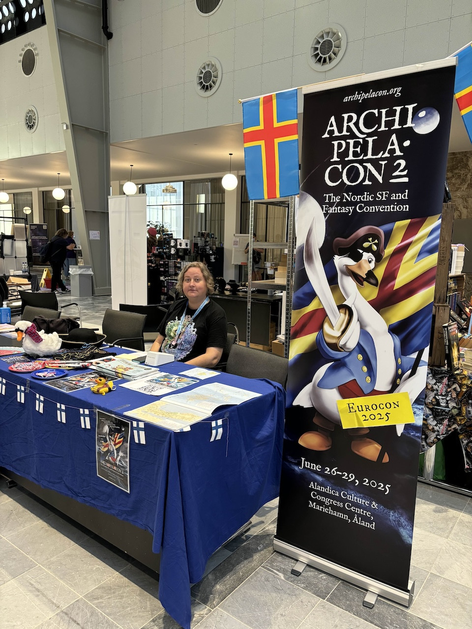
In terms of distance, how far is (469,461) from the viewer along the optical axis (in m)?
2.82

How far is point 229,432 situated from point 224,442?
0.05 metres

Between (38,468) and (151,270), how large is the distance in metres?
7.05

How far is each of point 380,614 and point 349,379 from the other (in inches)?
37.6

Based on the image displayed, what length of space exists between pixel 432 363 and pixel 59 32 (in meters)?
9.87

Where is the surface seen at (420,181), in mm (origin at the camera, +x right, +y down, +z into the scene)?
(720, -519, 1744)

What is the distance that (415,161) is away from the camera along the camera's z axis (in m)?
1.75

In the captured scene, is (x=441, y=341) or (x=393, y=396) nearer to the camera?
(x=393, y=396)

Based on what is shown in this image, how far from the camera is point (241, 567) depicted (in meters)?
2.06

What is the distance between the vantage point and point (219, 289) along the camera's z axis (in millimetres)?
7297

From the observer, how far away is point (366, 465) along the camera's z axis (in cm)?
192

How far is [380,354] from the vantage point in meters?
1.87

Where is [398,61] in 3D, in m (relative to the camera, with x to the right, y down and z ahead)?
(2.19, -3.42, 6.04)

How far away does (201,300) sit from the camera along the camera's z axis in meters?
3.11

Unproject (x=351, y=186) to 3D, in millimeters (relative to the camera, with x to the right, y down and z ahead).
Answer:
(488, -540, 1894)

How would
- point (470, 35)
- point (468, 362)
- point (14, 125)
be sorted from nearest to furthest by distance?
1. point (468, 362)
2. point (470, 35)
3. point (14, 125)

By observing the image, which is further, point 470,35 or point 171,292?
point 171,292

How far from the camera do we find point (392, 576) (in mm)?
1894

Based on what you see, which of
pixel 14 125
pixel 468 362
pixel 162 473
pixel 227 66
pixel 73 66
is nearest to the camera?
pixel 162 473

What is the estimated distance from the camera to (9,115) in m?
11.9

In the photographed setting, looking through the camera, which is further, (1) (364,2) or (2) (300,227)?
(1) (364,2)

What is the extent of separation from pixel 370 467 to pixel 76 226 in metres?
19.8

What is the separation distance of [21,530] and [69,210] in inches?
640
